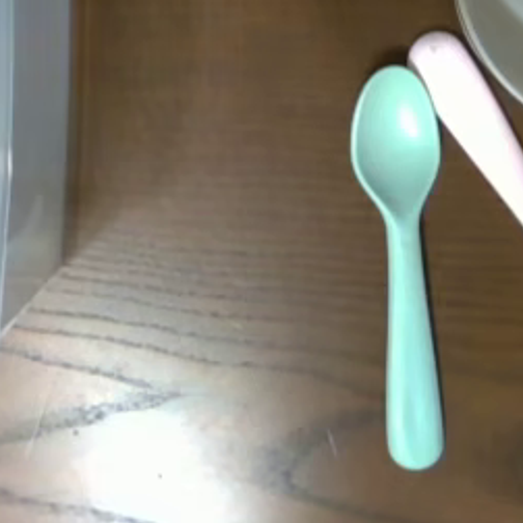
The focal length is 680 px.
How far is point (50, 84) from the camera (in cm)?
26.5
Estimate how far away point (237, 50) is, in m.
0.259
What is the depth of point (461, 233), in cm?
26.3
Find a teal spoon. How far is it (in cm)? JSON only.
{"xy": [397, 133], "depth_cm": 25.4}
